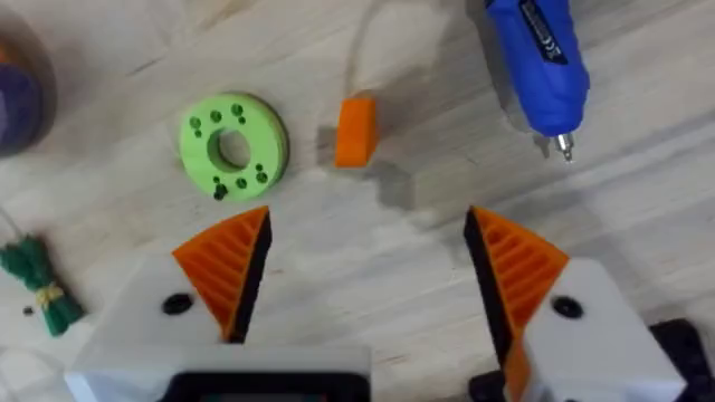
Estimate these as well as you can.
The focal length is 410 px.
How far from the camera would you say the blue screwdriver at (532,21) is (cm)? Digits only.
26.2
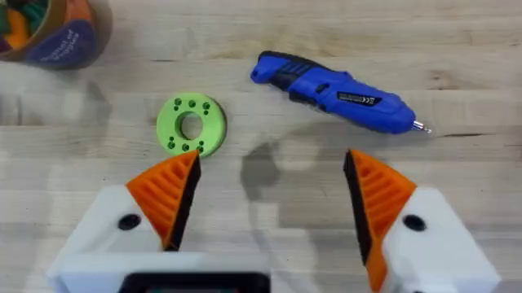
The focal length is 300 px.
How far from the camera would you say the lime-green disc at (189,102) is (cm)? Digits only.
39.0
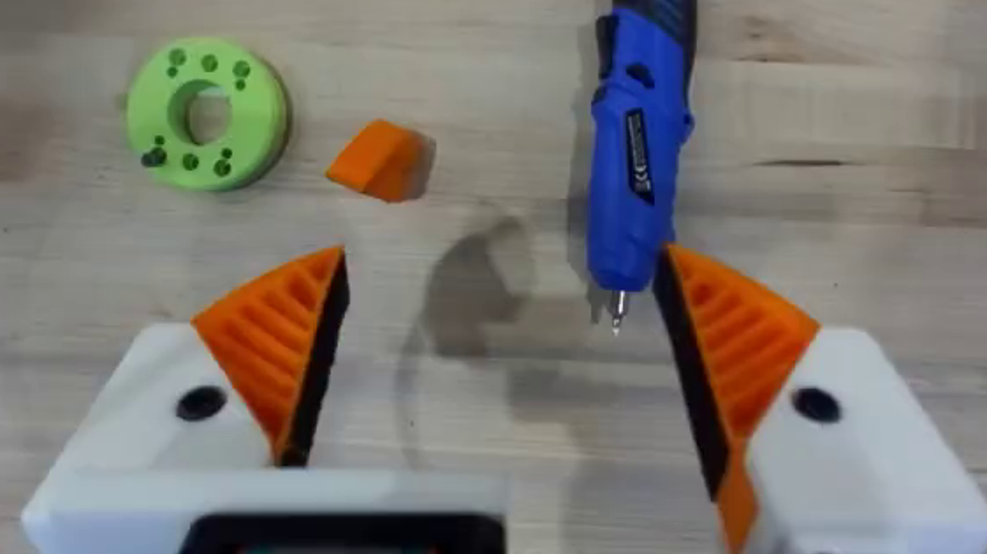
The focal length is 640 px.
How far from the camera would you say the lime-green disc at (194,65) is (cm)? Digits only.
36.7
